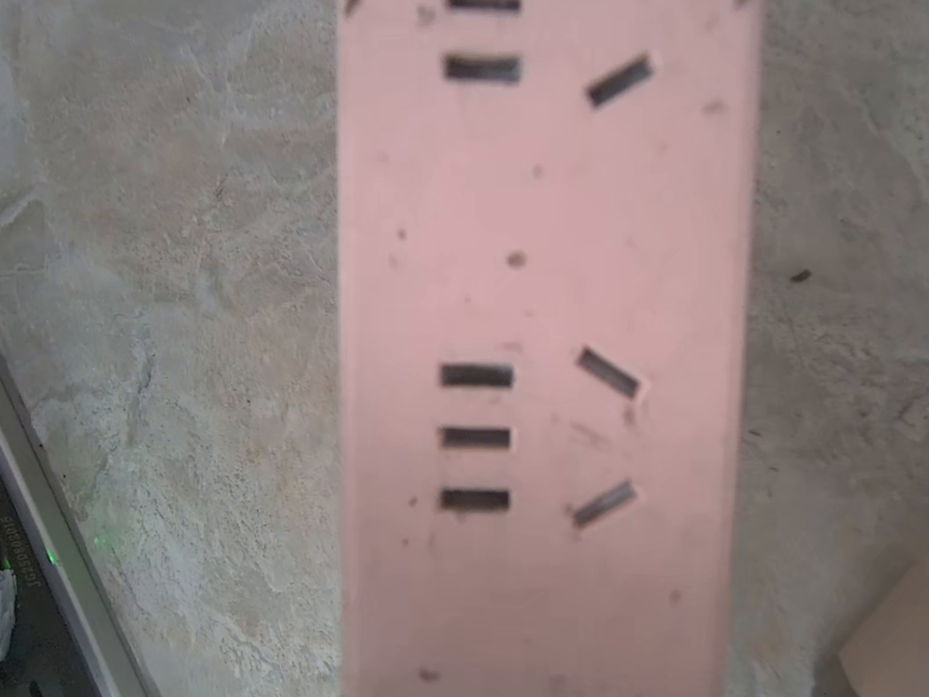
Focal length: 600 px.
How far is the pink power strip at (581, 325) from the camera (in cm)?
6.2
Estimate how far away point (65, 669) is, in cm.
23.9
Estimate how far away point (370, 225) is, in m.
0.06
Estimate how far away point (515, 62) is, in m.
0.06
